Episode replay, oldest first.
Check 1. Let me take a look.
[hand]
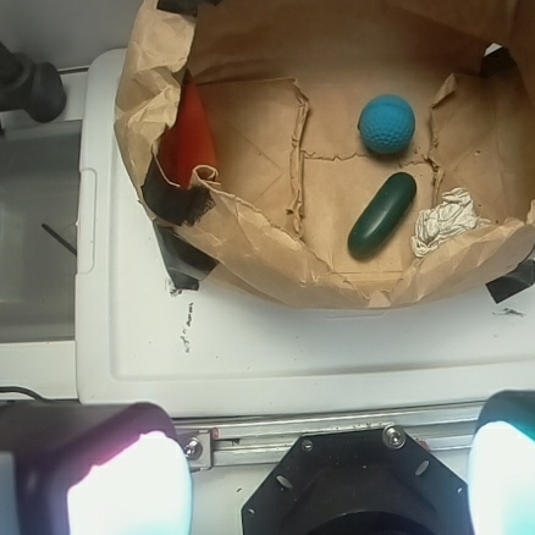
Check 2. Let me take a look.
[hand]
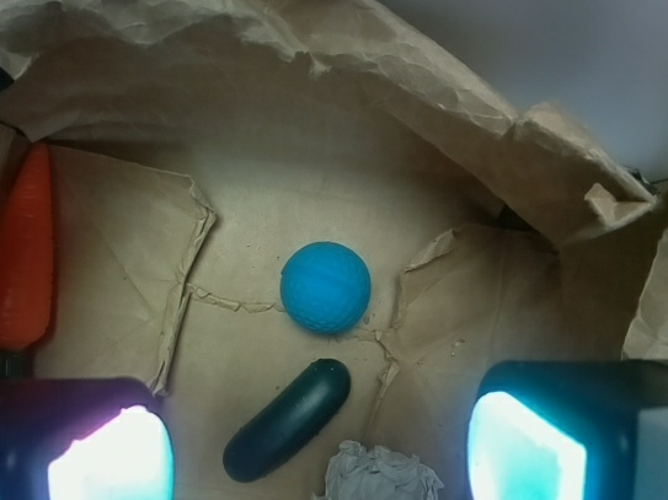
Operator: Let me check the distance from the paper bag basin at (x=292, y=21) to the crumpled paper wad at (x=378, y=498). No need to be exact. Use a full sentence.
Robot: Measured in 3D, the distance from the paper bag basin at (x=292, y=21) to the crumpled paper wad at (x=378, y=498) is 17 cm.
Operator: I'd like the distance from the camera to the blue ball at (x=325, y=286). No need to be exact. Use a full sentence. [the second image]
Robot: Seen from the camera, the blue ball at (x=325, y=286) lies at a depth of 17 cm.
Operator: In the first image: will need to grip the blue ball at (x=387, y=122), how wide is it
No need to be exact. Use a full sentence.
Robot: The physical width of the blue ball at (x=387, y=122) comes out to 4 cm.
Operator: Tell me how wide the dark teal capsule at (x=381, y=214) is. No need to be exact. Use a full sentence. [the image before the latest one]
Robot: To fit around the dark teal capsule at (x=381, y=214), the fingers should spread 3 cm.
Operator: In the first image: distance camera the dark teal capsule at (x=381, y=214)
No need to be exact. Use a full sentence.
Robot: The range from the camera to the dark teal capsule at (x=381, y=214) is 29 cm.
